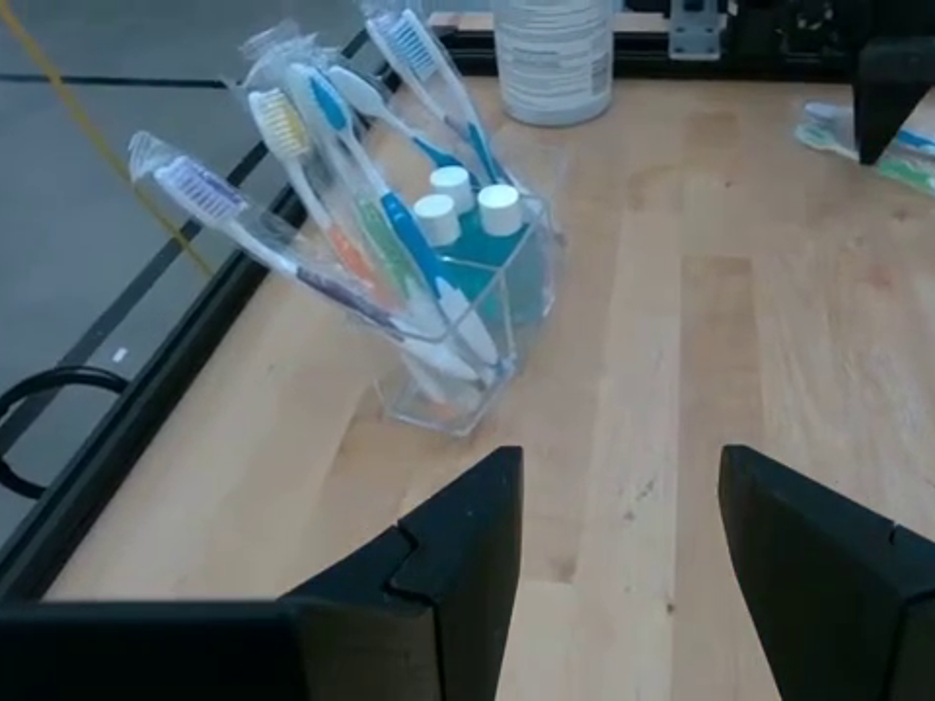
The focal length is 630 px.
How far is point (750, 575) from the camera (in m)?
0.092
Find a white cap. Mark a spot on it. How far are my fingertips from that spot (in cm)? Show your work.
Where the fingertips would meet: pixel (618, 467), depth ≈ 11.0 cm
White cap: pixel (497, 197), depth ≈ 34.6 cm
Ahead = object depth - fingertip depth = 34.6 - 11.0 = 23.6 cm
Right of the fingertips ≈ -4.4 cm
Down from the fingertips ≈ -10.6 cm
Distance = √(ahead² + right² + down²) = √(23.6² + (-4.4)² + (-10.6)²) = 26.2 cm
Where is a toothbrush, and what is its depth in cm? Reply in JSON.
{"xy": [824, 113], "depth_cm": 57.6}
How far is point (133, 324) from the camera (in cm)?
170.3
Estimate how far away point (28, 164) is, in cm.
231.6
